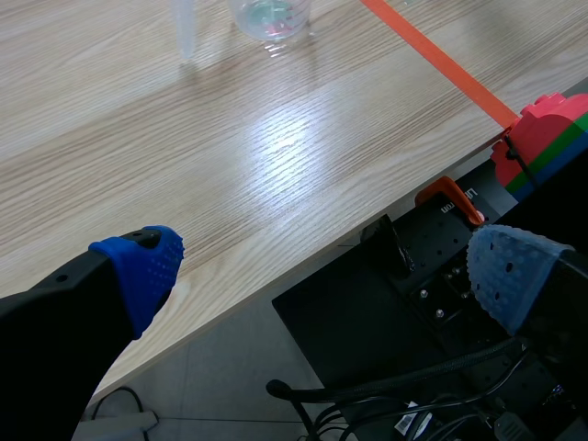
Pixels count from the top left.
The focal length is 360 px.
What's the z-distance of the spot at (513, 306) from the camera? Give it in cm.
9.1 cm

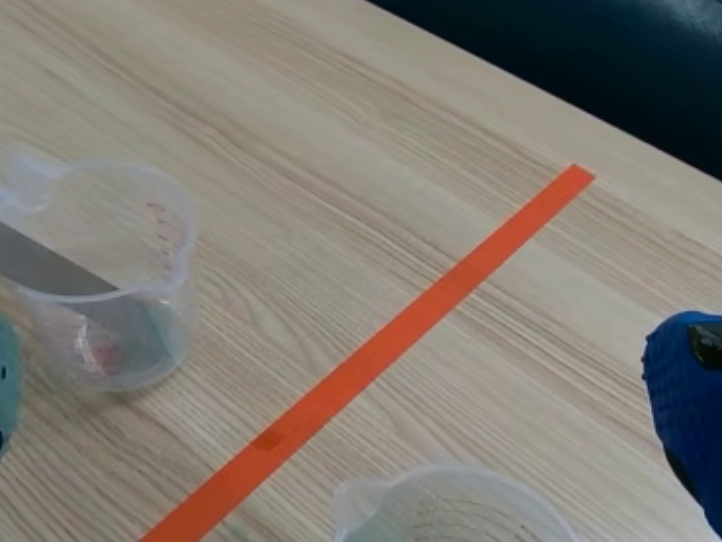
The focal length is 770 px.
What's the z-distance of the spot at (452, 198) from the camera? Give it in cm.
51.6 cm

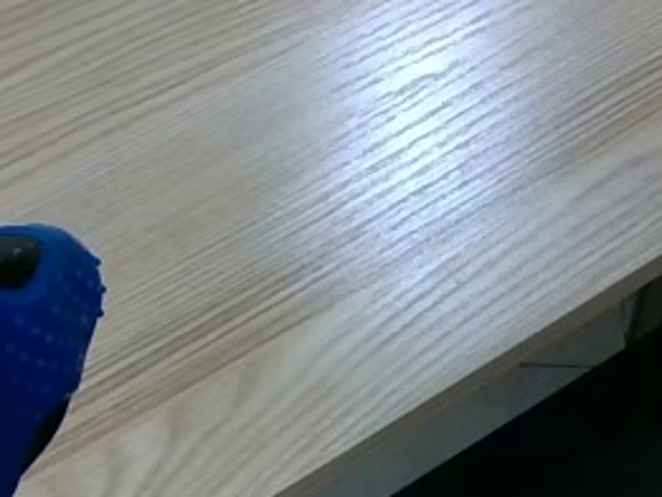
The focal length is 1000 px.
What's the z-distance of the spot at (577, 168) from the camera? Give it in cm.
28.5 cm

